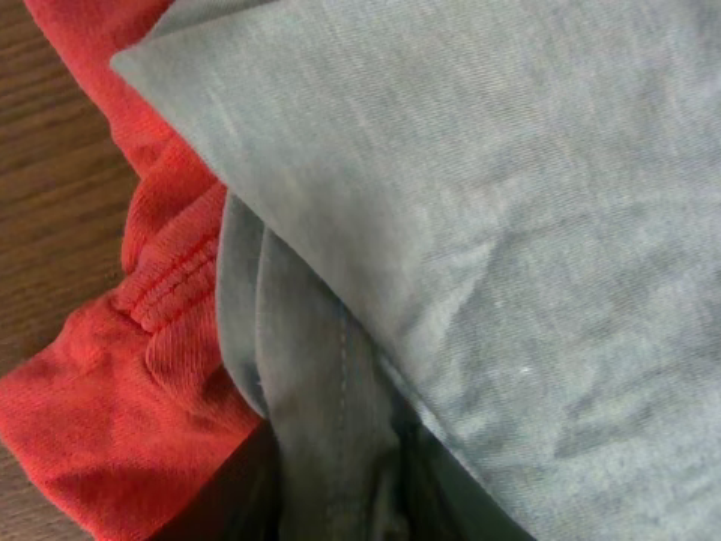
### camera to the spot at pixel (x=331, y=477) distance pls
Tell me briefly.
Maybe 7.9 cm.

### Distance of the spot at pixel (x=699, y=75) from the lens? Tell me briefly.
8.9 cm from the camera.

### I need the actual distance from the spot at pixel (x=331, y=477) to the spot at pixel (x=544, y=136), not the on-screen one. Tell me briefly.
Approximately 7.0 cm.

### What is the distance between the camera and the spot at pixel (x=302, y=188)? Tell me briefly.
Close to 8.3 cm.

